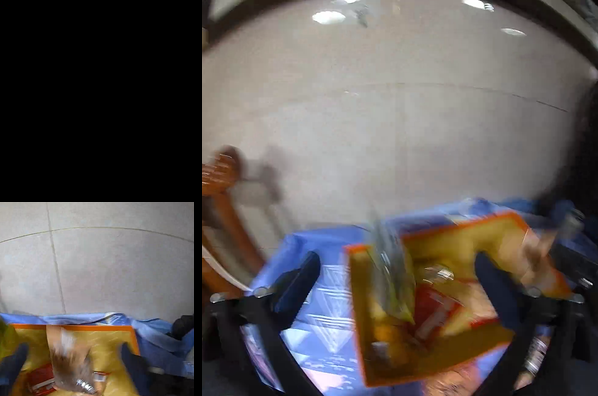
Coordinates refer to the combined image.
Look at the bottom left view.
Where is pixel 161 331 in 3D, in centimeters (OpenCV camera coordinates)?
(23.0, 10.5, 41.4)

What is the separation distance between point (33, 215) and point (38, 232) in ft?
0.176

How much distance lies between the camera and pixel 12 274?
0.387m

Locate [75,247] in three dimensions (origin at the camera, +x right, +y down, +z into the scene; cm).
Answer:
(-5.3, -13.9, 33.0)

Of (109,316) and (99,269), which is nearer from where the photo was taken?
(99,269)

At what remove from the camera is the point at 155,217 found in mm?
264

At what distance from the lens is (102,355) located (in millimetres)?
371

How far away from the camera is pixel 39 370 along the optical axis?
29.6 centimetres

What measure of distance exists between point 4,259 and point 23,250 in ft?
0.302

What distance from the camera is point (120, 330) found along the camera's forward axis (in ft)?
1.069

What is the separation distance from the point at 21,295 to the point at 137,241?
0.429 metres

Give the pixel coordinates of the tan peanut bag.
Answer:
(71, 363)

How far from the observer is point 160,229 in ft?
0.918

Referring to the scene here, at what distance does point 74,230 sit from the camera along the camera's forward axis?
0.999 feet

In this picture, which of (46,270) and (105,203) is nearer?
(105,203)

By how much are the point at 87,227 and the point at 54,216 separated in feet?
0.292

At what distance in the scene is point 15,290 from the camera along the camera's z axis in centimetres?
42.9

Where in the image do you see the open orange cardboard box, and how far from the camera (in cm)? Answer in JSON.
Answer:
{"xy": [136, 346], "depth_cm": 27.5}

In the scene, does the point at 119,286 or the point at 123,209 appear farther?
the point at 119,286
